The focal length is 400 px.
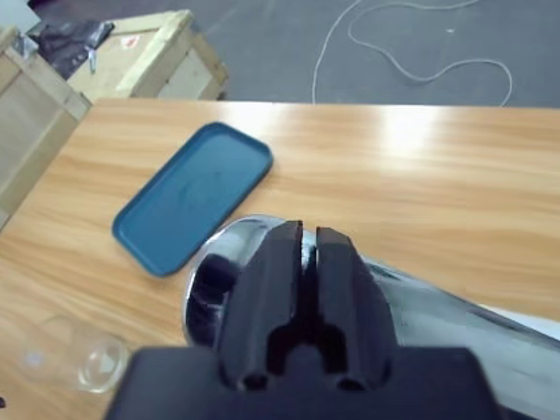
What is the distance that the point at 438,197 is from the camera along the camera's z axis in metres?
0.43

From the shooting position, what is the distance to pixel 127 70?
1.34 meters

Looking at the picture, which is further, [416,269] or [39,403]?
[39,403]

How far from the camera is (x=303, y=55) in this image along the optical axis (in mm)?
2008

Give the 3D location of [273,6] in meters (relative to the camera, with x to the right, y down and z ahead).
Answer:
(-0.028, -1.121, 2.367)

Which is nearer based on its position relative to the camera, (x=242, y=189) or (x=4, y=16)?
(x=242, y=189)

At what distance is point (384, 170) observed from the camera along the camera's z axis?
482 millimetres

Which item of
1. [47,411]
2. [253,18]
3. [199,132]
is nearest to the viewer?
[47,411]

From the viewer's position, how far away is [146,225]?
0.59 meters

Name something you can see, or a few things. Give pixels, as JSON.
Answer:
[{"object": "lever", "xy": [442, 327]}]

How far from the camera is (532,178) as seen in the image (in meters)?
0.40

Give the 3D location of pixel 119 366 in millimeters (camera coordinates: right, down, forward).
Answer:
(-192, 187, 471)

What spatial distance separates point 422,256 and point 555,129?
0.655ft

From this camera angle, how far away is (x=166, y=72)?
1.34m

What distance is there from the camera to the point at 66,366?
0.50 m

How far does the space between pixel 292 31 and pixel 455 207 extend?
1961mm

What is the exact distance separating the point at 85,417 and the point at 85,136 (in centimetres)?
53.9

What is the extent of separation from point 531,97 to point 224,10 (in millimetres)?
1880
